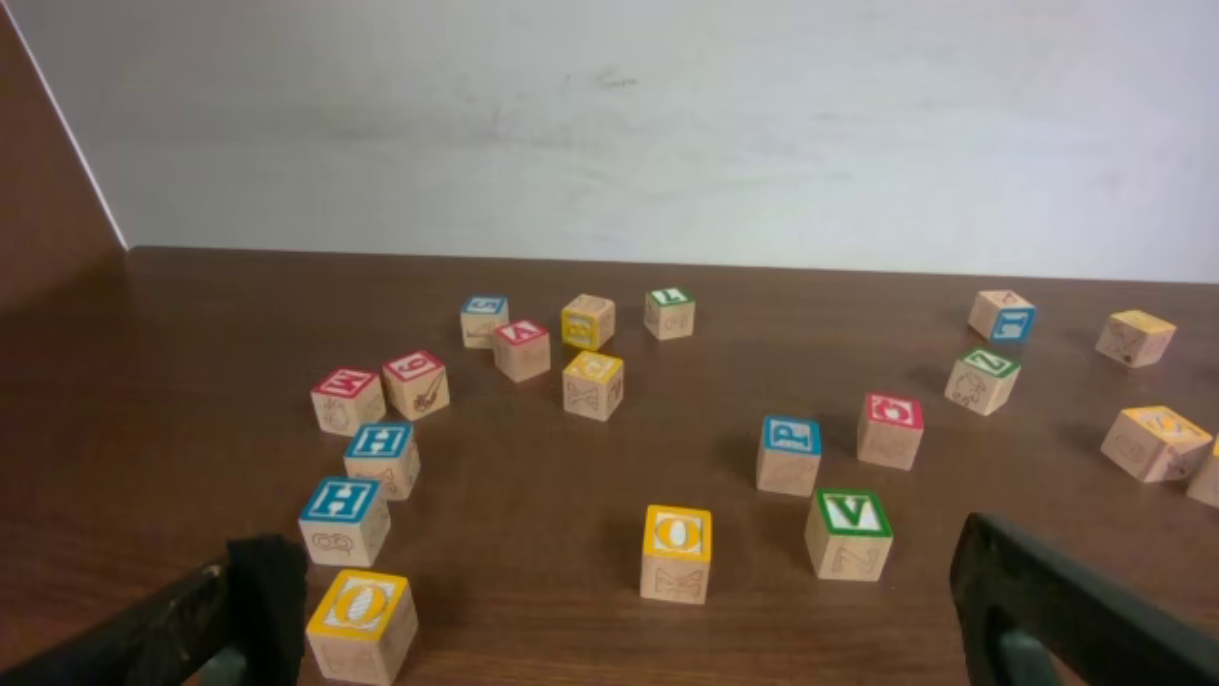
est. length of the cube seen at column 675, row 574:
0.04 m.
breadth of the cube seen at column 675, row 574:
0.03 m.
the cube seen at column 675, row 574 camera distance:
0.28 m.
